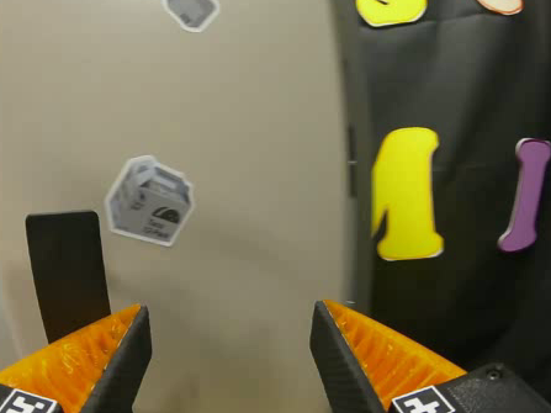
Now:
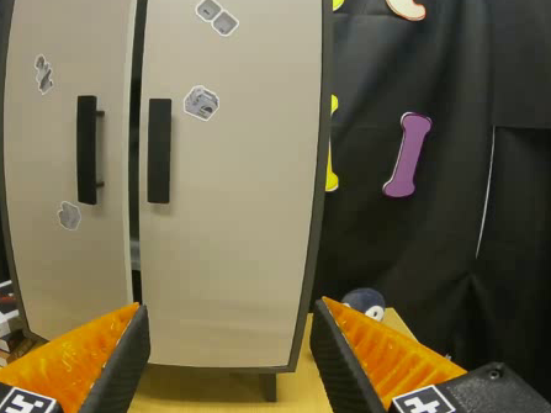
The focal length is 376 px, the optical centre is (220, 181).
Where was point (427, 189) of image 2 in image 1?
[549, 235]
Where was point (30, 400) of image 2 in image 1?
on the gripper
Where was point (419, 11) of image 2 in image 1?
[514, 2]
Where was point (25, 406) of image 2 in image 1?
on the gripper
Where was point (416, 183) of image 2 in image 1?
[537, 229]
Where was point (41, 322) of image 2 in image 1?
hidden
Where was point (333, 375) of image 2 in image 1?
on the gripper
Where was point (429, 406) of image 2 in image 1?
on the gripper
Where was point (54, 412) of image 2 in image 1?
on the gripper
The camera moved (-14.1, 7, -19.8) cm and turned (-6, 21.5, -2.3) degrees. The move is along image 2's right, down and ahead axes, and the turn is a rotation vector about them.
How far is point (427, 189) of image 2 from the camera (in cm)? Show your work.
Same point in image 1: (549, 235)
Lens distortion: too large to triangulate
Estimated depth ≈ 106.3 cm
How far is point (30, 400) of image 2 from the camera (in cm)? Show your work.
Same point in image 1: it moves with the camera, so can't triangulate
Estimated depth ≈ 6.7 cm
